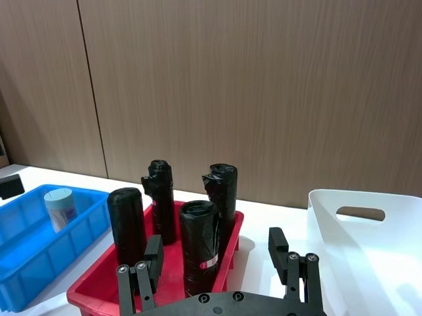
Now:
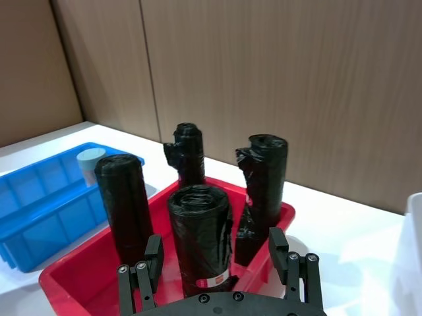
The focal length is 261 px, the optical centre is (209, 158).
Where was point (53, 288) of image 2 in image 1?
[84, 299]
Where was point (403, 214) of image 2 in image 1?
[307, 208]
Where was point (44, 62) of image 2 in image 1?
out of view
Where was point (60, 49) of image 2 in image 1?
out of view
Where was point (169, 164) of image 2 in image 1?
[145, 193]
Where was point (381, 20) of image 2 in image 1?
[277, 86]
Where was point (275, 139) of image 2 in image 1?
[227, 166]
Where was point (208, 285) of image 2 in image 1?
[207, 266]
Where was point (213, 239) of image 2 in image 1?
[211, 232]
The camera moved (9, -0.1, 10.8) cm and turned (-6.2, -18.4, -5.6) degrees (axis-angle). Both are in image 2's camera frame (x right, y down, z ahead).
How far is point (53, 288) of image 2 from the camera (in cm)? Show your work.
Match in image 1: (84, 299)
Lens distortion: small
With the camera's turn undone = (84, 299) rotated by (6.2, 18.4, 5.6) degrees = (170, 246)
Disparity in x = 170 - 53 = 117 px
Pixels from centre = 170 - 209 = -39 px
Depth = (focal length * move right - pixels from centre * move ahead) / disparity = (261 * 9 - (-39) * 10.8) / 117 = (2349 - (-421.2)) / 117 = 2770.2 / 117 = 23.7 cm
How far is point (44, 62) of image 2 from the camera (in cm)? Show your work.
Match in image 1: out of view, so can't triangulate
Depth ~ 77.0 cm
